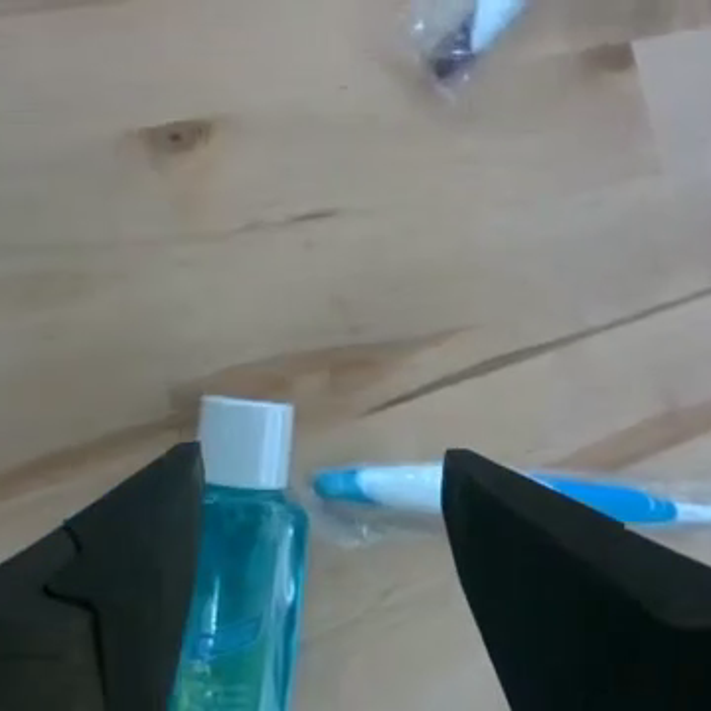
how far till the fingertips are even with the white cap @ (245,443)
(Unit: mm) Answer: 38
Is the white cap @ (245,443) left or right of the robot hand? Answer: left
